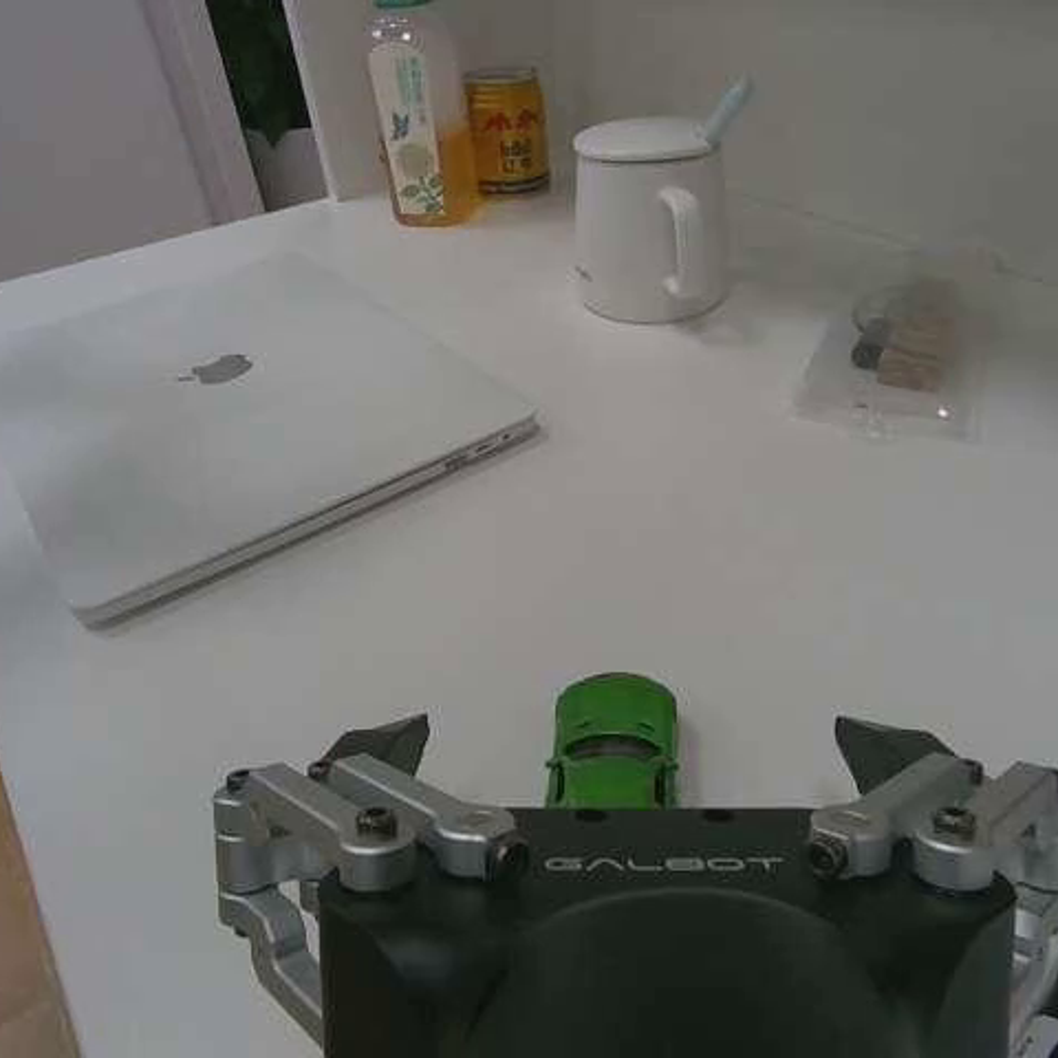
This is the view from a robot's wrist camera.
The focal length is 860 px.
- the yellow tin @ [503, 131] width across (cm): 6
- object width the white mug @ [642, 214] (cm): 8
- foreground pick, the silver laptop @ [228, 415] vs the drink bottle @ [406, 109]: silver laptop
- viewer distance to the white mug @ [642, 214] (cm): 44
